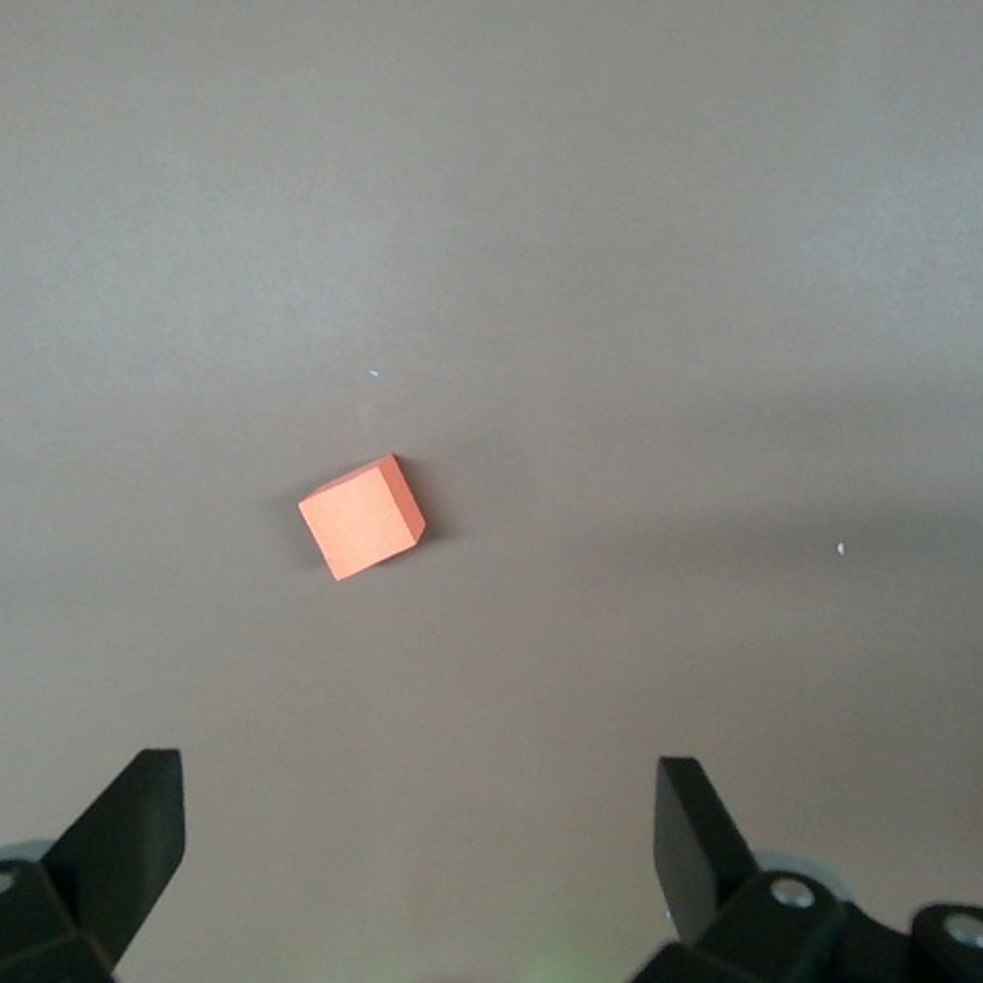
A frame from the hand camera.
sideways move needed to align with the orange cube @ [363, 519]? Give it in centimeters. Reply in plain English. Compared with the fingertips, the orange cube @ [363, 519] sits off to the side by 6.0 centimeters to the left.
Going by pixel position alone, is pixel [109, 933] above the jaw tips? No.
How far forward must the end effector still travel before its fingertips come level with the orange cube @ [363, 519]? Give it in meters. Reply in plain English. The along-axis distance from the fingertips to the orange cube @ [363, 519] works out to 0.364 meters.
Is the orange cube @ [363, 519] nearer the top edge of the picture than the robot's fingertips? Yes.
